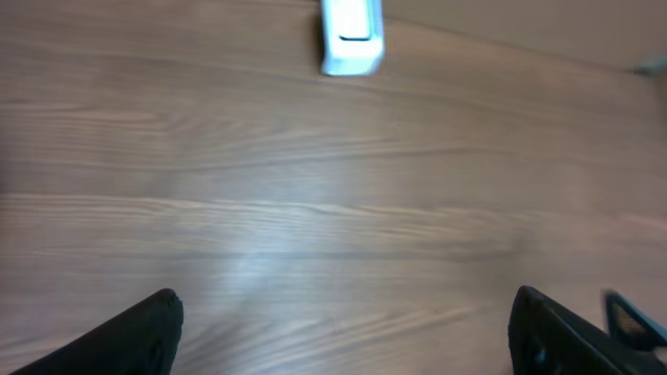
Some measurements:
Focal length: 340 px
(1) How far back from the lens is the spot at x=345, y=123? Answer in millimetres. Just the number.
Solution: 566
(2) how far away is the spot at x=127, y=108 from the camera in this shot
Answer in millimetres. Just the number.
Solution: 464
(3) distance camera the spot at x=112, y=31
Answer in millimetres. Just the number.
Solution: 485
(4) Range to the spot at x=77, y=130? Answer in millimetres. Just the number.
Solution: 438
(5) Find the real distance, not the image one, between the spot at x=77, y=130 and the spot at x=38, y=276. Answer in millimetres. Just the number.
Solution: 185
(6) From the camera, how far is the spot at x=42, y=19? Answer in millimetres. Just the number.
Solution: 460
(7) Is the spot at x=120, y=163 more than 900 mm from where the picture was taken?
Solution: Nope.
